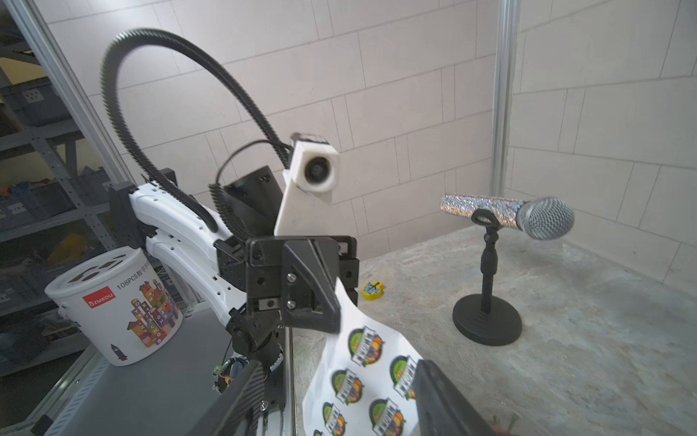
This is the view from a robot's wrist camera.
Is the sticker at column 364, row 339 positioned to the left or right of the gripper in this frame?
Right

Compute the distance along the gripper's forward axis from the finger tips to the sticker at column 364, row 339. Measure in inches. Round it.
1 inch

